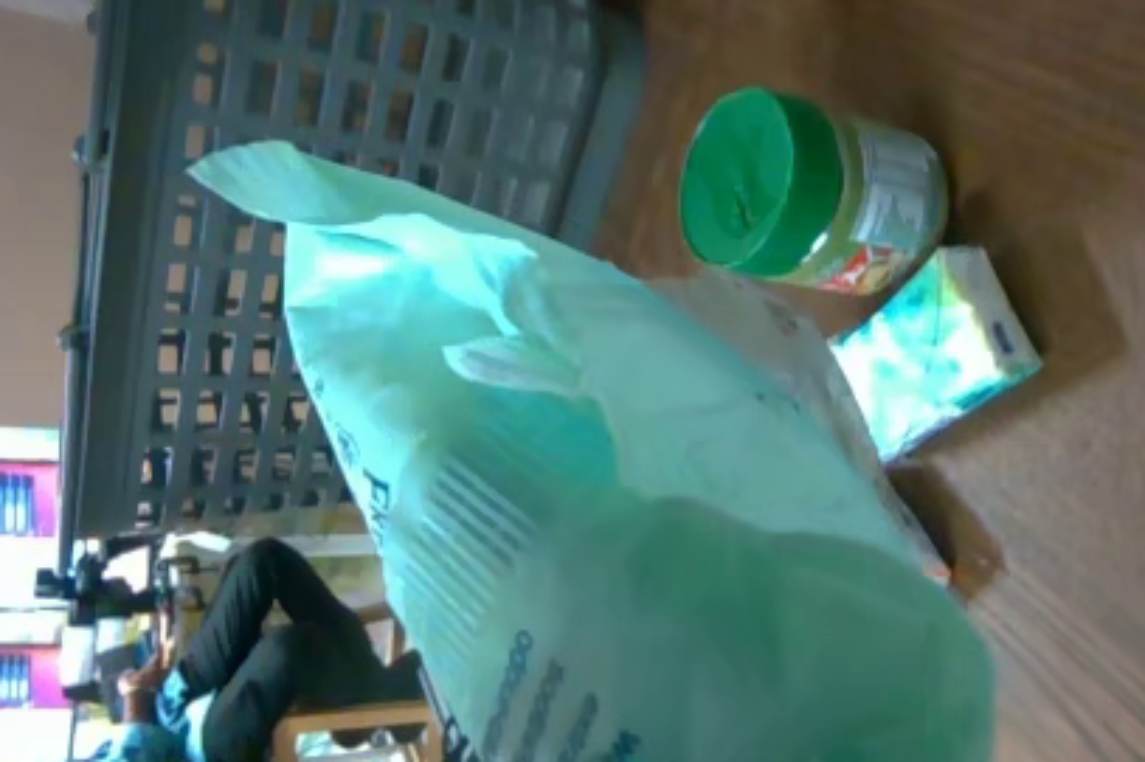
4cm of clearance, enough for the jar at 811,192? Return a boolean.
false
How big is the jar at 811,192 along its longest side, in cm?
10cm
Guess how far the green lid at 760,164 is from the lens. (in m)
0.32m
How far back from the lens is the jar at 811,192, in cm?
31cm
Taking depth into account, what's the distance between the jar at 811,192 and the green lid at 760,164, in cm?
2cm
